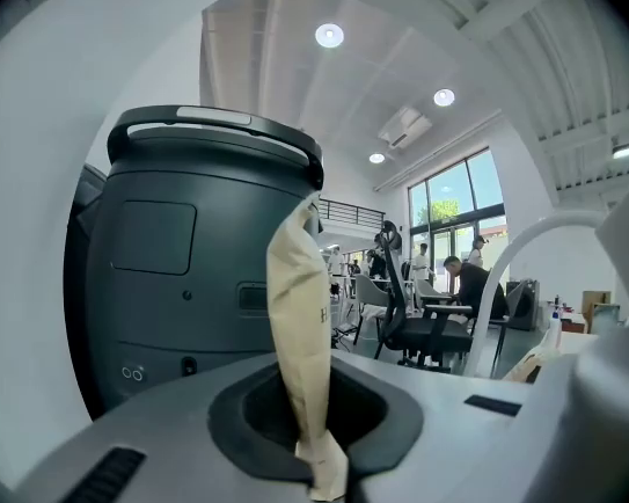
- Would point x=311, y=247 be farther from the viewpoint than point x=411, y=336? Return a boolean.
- false
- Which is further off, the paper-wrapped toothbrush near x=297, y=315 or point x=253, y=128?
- Looks like point x=253, y=128.
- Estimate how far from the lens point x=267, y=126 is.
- Around 26.4 centimeters.
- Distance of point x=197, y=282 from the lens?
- 24.8 centimeters or so.
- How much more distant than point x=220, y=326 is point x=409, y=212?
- Point x=409, y=212 is farther by 574.8 centimeters.
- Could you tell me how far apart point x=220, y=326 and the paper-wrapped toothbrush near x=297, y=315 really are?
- Roughly 25.3 centimeters.
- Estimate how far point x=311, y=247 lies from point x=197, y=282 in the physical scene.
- ~25.8 centimeters
